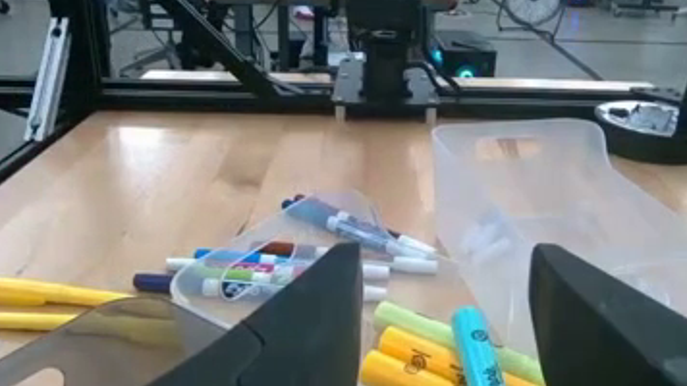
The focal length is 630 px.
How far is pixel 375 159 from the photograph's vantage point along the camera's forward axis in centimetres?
64.2

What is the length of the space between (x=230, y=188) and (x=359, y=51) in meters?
0.276

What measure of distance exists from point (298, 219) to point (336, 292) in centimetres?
39.8

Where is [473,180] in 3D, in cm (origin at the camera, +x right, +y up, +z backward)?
(8.9, 0.9, -42.1)

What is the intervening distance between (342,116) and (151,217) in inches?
11.62

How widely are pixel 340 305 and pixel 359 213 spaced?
410mm

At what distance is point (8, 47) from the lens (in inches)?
148.56

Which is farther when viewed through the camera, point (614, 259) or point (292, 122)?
point (292, 122)

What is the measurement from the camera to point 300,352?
7.0 centimetres

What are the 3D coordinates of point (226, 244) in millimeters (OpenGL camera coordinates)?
(-89, -39, -489)

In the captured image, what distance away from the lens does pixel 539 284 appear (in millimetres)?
97

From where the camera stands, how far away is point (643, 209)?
1.397 feet

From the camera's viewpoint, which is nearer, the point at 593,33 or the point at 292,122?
the point at 292,122

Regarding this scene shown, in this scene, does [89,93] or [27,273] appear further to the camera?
[89,93]

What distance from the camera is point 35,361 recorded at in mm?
330

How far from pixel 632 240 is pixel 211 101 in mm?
521

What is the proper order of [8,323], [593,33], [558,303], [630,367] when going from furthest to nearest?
1. [593,33]
2. [8,323]
3. [558,303]
4. [630,367]

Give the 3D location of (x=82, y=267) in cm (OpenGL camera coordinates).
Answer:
(-18.7, -5.3, -46.1)

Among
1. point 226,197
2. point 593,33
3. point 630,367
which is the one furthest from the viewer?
point 593,33

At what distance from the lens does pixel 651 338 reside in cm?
6.9

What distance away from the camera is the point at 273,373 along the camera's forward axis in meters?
0.065

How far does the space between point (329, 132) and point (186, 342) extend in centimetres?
41.2

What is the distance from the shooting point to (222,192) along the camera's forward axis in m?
0.573
